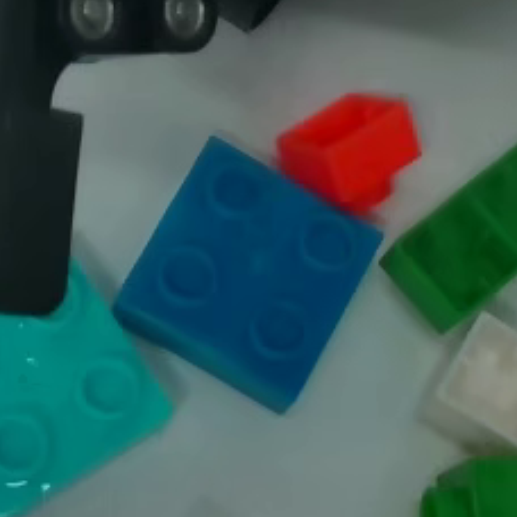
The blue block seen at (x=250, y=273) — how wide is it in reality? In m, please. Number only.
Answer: 0.031
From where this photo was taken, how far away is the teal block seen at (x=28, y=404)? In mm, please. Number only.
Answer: 199
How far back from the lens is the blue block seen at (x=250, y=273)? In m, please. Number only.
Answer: 0.206
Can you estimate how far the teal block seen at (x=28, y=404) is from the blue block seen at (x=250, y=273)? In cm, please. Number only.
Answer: 3.9
